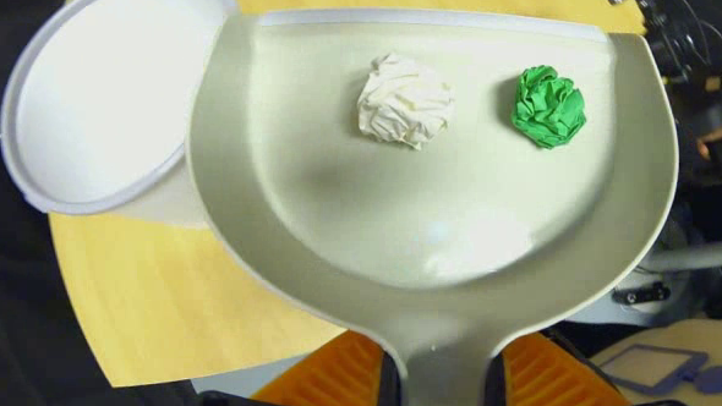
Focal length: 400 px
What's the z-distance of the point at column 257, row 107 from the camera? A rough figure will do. 16 cm or so.
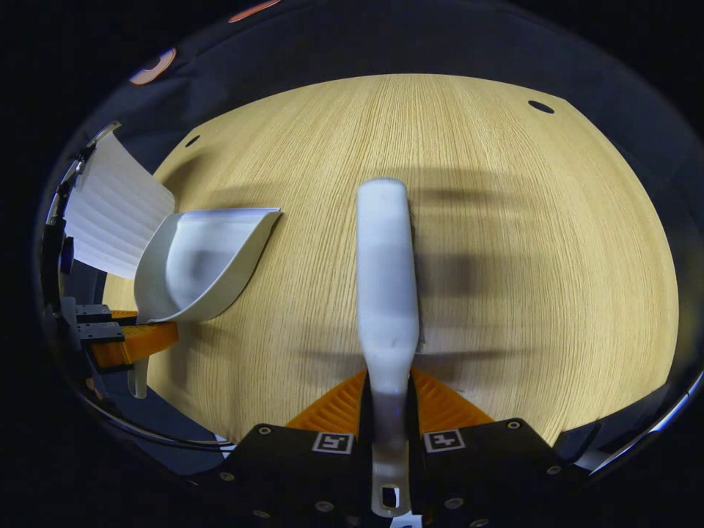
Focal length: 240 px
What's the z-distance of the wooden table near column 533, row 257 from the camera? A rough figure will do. 14 cm or so.
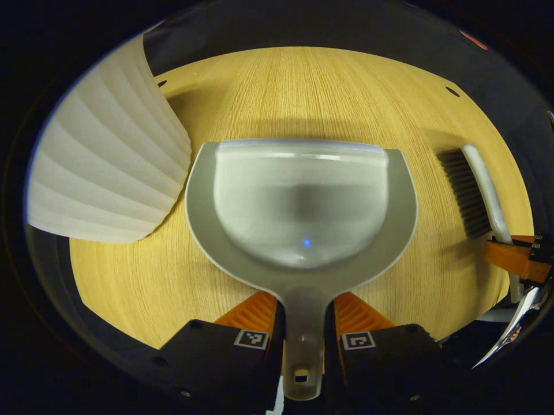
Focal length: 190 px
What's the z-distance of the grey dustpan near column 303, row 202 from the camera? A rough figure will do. 16 cm or so.
